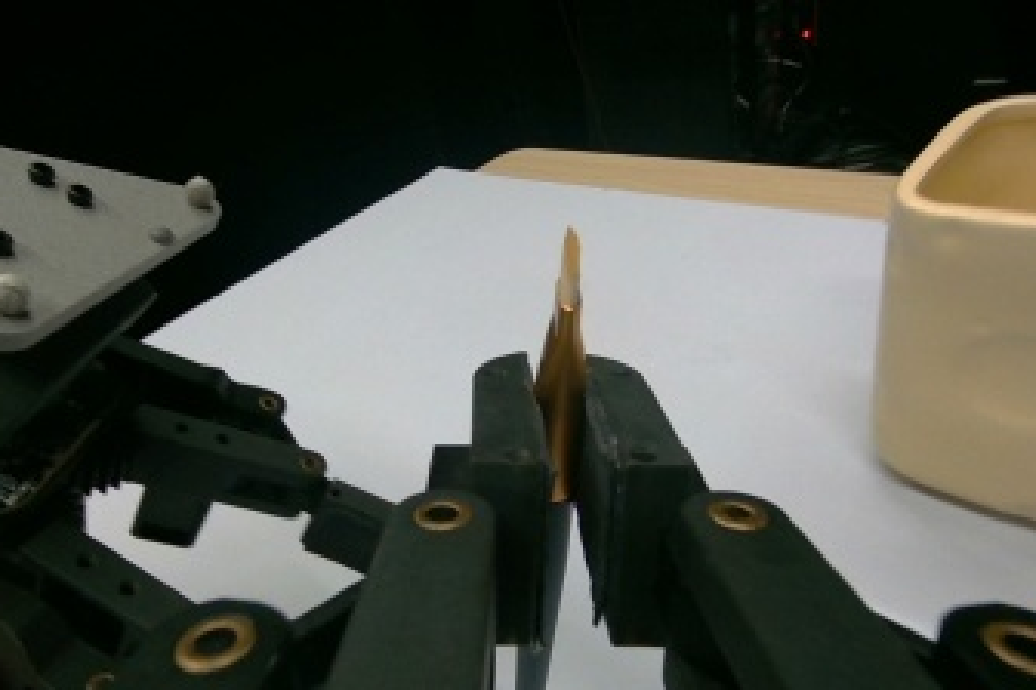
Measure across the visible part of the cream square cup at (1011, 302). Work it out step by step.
Actual size ≈ 13.3 cm
Endpoints: (1011, 100), (1011, 515)
Size in pixels = 515 − 100 = 415 px
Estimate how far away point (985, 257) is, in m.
0.172
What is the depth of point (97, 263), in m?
0.113
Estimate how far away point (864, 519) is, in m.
0.234
